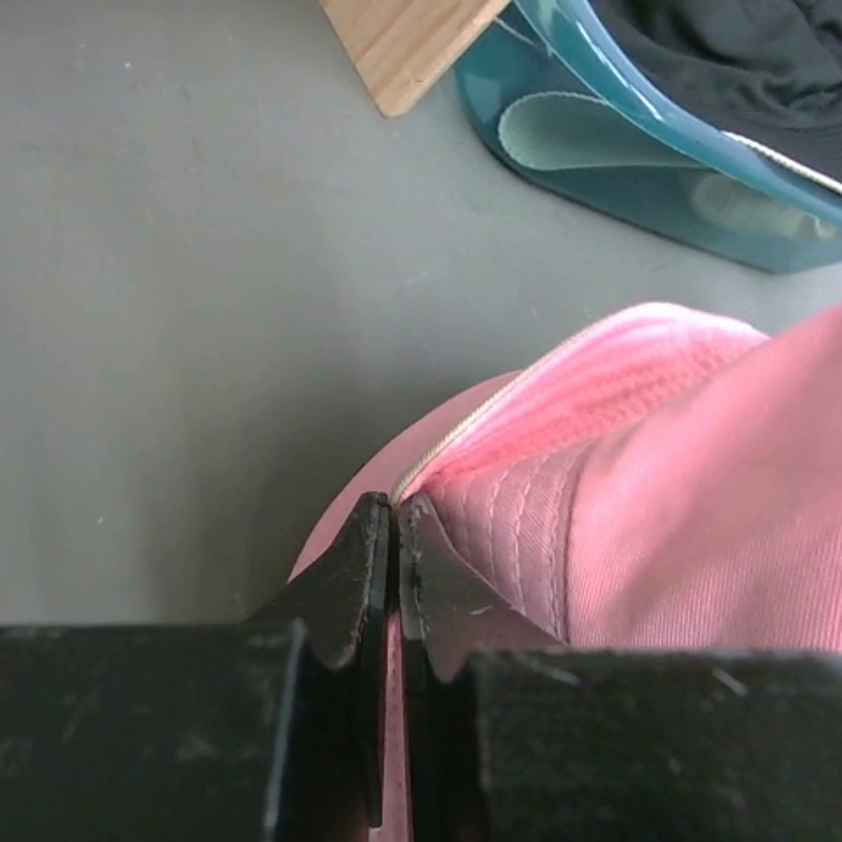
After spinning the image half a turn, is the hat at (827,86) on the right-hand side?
no
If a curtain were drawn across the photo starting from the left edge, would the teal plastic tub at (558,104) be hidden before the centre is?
no
